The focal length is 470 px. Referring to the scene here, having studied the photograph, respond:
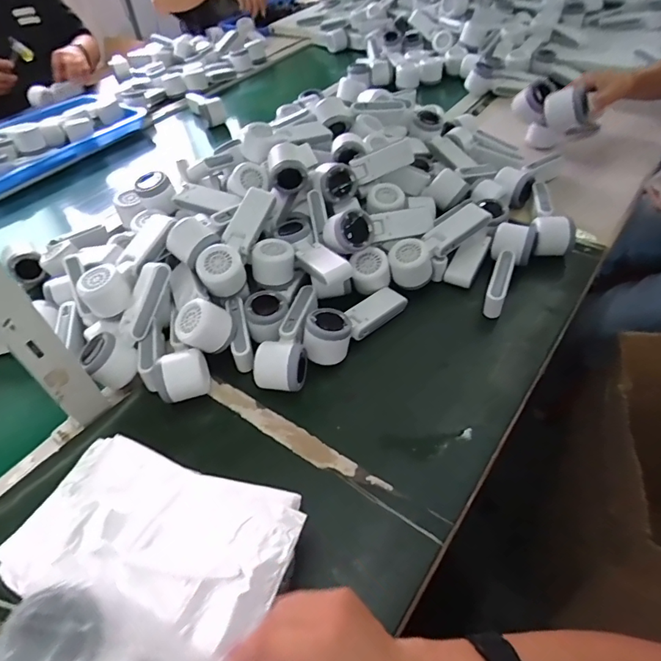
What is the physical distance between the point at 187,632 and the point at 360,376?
1.059 feet

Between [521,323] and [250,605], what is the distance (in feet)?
1.569

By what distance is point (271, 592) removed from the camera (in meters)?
0.396

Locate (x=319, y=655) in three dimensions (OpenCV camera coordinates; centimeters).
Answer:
(-0.7, 19.7, 28.5)

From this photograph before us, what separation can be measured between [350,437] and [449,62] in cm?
102.8

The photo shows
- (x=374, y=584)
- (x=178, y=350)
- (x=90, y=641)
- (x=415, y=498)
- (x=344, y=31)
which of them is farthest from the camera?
(x=344, y=31)

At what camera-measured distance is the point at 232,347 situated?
590 millimetres

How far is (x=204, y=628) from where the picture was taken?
0.373 m

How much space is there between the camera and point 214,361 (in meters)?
0.600

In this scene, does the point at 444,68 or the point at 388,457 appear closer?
the point at 388,457

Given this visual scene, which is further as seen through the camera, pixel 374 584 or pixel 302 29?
pixel 302 29

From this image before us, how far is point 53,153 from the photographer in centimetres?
104.8

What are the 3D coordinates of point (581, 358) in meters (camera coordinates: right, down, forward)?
(0.551, 0.061, 1.027)

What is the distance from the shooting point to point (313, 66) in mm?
1481

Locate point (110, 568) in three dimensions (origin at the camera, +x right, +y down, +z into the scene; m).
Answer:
(-0.183, 0.198, 0.390)

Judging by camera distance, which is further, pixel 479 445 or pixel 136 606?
pixel 479 445

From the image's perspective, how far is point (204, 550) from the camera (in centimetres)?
40.7

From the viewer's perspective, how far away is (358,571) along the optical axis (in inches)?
17.37

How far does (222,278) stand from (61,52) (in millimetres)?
1190

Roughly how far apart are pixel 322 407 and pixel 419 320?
0.614 feet

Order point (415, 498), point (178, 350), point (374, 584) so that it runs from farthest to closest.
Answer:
point (178, 350), point (415, 498), point (374, 584)

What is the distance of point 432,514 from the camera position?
0.474 metres

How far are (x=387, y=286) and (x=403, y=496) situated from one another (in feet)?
1.009
